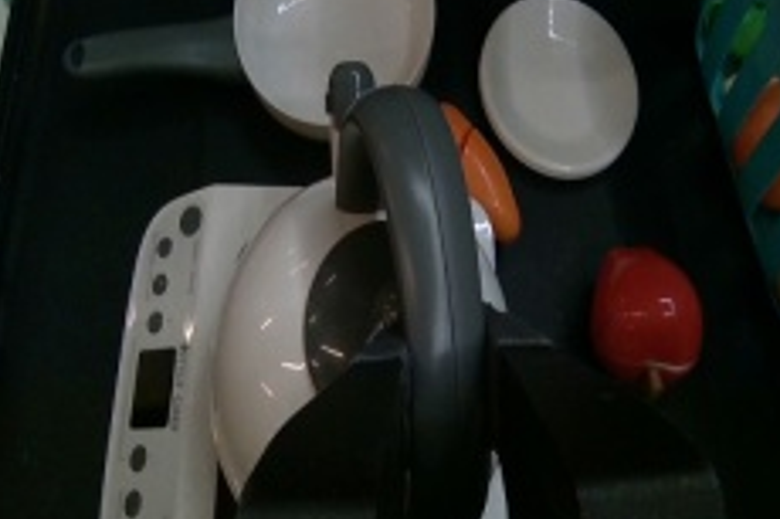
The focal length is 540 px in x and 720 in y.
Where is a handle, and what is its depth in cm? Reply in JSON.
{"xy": [208, 49], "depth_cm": 29.5}
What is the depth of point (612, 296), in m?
0.259
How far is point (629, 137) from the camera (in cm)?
30.8
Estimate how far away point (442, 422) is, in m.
0.116
